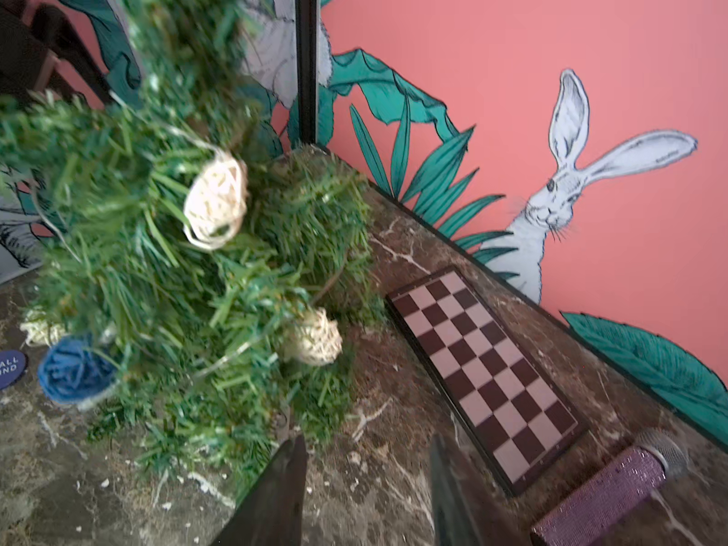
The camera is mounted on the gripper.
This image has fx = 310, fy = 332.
how far ahead of the gripper tips is the woven ball at x=214, y=209 along its axis
Answer:
55 mm.
how far ahead of the gripper tips is the purple glittery cylinder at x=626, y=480 along its axis
Answer:
163 mm.
how far ahead of the gripper tips is the checkerboard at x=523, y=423 along its axis
Answer:
211 mm.
Relative to the hand, does the woven ball at x=214, y=209 fall on the left or right?
Answer:
Left.
How far must the end effector travel sideways and vertically to aim directly at the purple glittery cylinder?
Answer:
Right: 308 mm, down: 268 mm.
lateral offset of the checkerboard from the gripper fingers?
Answer:
Right: 202 mm.
